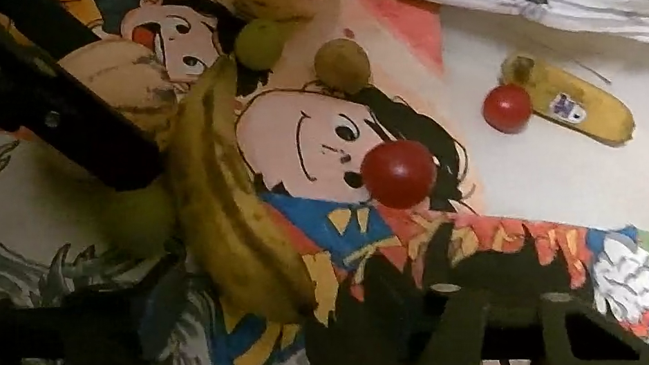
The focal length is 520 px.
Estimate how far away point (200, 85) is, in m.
0.190
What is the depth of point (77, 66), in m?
0.156
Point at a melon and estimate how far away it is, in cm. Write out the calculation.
Pixel: (131, 87)
Opposite edges: (87, 45), (170, 110)
Size in pixels = √((170 - 87)² + (110 - 45)²) = 105 px
Real size ≈ 3.5 cm
Distance from the camera = focal length · real size / size in pixels = 520 · 3.5 / 105 = 17.3 cm
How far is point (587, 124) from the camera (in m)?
0.312
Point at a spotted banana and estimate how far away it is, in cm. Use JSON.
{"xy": [221, 205], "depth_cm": 16.6}
